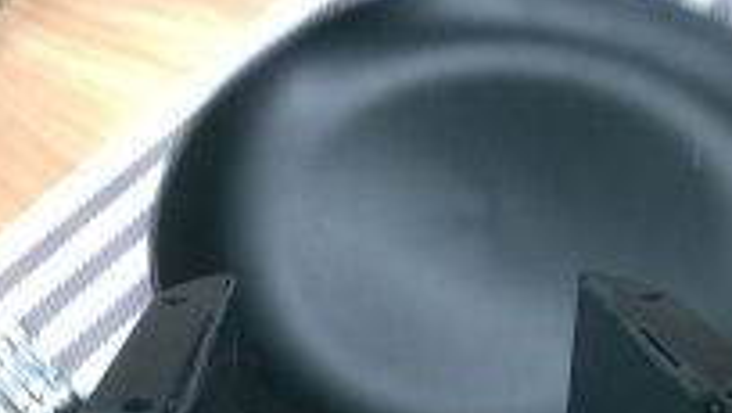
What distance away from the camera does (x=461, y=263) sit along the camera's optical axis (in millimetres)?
250

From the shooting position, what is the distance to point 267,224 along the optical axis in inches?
10.42

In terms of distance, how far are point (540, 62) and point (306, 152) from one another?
0.093 m

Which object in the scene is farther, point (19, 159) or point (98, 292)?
point (19, 159)

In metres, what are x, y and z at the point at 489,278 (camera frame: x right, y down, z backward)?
(0.039, 0.023, -0.245)

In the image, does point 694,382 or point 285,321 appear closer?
point 694,382

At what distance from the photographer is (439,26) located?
30.3cm

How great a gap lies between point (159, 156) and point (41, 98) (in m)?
0.071

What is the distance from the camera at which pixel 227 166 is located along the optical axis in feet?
0.889

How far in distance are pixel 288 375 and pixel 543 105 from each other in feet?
0.448

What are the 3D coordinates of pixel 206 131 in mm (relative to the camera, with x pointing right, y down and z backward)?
(-55, -25, -271)

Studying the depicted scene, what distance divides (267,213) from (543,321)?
0.324ft

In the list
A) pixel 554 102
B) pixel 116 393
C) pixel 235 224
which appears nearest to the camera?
pixel 116 393

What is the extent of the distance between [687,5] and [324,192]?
141 mm

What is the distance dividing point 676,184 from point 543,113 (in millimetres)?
53

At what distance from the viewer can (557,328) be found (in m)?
0.232

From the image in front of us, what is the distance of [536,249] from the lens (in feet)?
0.821

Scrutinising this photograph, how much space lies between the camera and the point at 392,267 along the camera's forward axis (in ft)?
0.824

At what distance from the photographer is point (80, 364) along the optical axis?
9.61 inches

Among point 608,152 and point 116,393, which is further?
point 608,152

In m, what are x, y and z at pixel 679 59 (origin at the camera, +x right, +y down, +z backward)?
(0.109, -0.050, -0.279)

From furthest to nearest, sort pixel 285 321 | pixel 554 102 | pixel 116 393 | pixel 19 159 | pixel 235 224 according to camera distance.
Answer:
pixel 19 159 → pixel 554 102 → pixel 235 224 → pixel 285 321 → pixel 116 393

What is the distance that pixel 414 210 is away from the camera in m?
0.265
